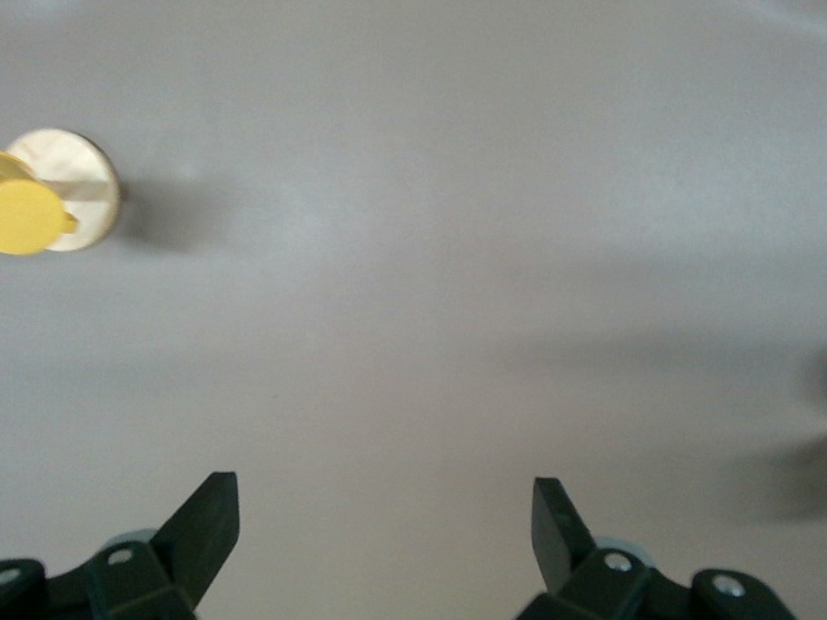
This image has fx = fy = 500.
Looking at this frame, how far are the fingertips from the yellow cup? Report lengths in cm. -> 42.5 centimeters
